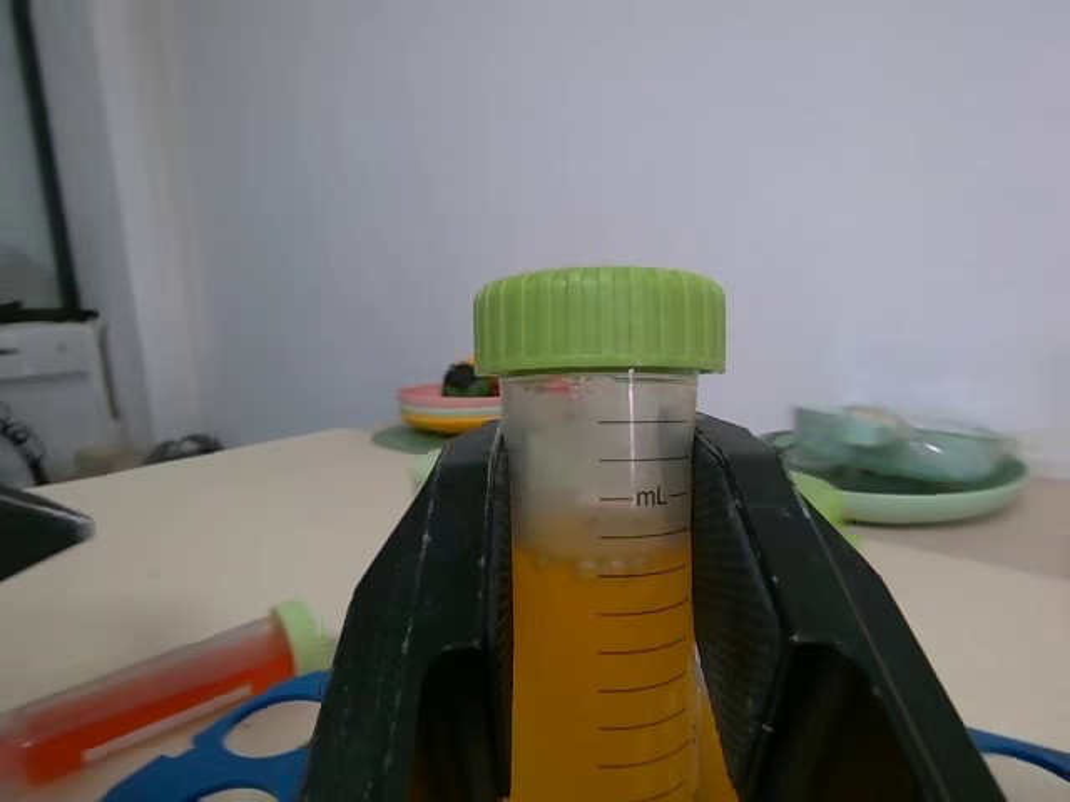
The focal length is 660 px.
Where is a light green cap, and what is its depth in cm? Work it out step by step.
Position in the image: (310, 644)
Edges: (292, 600), (319, 670)
Apparent span = sqrt((319 - 292)**2 + (670 - 600)**2) = 75 px
True span ~ 3.2 cm
Distance = focal length * true span / apparent span = 660 * 3.2 / 75 = 28.2 cm
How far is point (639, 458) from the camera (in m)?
0.08
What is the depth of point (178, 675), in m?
0.25
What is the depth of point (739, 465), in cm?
7.9
